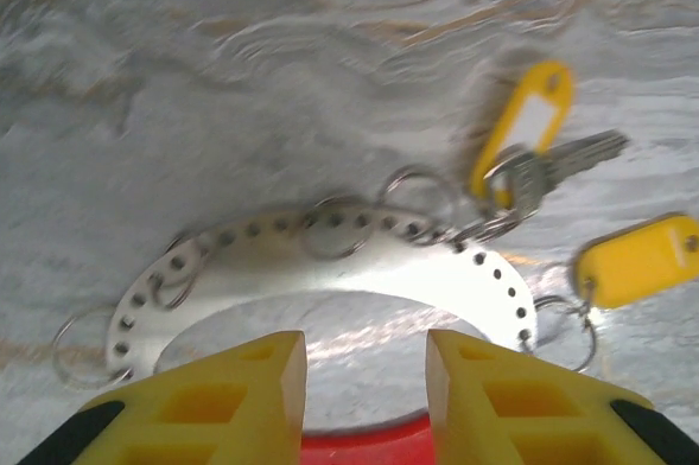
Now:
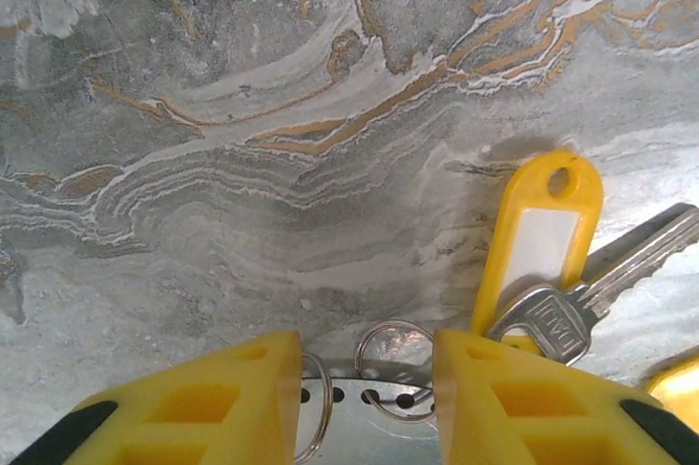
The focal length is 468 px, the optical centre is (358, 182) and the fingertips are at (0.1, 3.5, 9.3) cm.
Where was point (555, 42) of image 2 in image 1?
[565, 9]
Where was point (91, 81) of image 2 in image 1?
out of view
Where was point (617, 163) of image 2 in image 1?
[587, 96]
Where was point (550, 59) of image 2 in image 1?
[560, 19]
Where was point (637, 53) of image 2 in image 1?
[608, 29]
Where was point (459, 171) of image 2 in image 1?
[493, 80]
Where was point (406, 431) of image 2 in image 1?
[411, 255]
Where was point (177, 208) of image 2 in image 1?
[288, 64]
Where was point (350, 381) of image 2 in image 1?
[376, 210]
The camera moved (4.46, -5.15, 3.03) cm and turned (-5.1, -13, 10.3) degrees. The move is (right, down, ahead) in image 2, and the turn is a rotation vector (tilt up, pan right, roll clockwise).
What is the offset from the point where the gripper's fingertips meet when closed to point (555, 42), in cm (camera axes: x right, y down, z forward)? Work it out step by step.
Same point in image 1: (565, 9)
Lens distortion: small
With the camera's turn undone = (565, 9) rotated by (5.1, 13, -10.3) degrees = (674, -120)
Shift in y = -120 − 42 = -162 px
Pixels from centre = -120 − 182 = -302 px
Depth = (focal length × move down − pixels from centre × move ahead) / shift = (468 × (-5.15) − (-302) × 3.03) / (-162) = (-2410.2 − (-915.06)) / (-162) = -1495.14 / (-162) = 9.2 cm
Right of the camera = (x − centre x) × depth / focal length = (555 − 358) × 9.2 / 468 = 3.9 cm
Down from the camera = (y − centre y) × depth / focal length = (42 − 182) × 9.2 / 468 = -2.8 cm
Offset = (right, down, depth) − fingertips = (3.9, -2.8, 9.2) − (0.1, 3.5, 9.3) = (3.8, -6.3, -0.1) cm
Between the fingers? no
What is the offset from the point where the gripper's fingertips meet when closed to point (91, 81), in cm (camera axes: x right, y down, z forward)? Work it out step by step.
Same point in image 1: out of view, so can't triangulate
Estimated depth ≈ 10.1 cm
Right of the camera = (x − centre x) × depth / focal length = (91 − 358) × 10.1 / 468 = -5.8 cm
Down from the camera = (y − centre y) × depth / focal length = (81 − 182) × 10.1 / 468 = -2.2 cm
Offset = (right, down, depth) − fingertips = (-5.8, -2.2, 10.1) − (0.1, 3.5, 9.3) = (-5.9, -5.7, 0.8) cm
Between the fingers? no
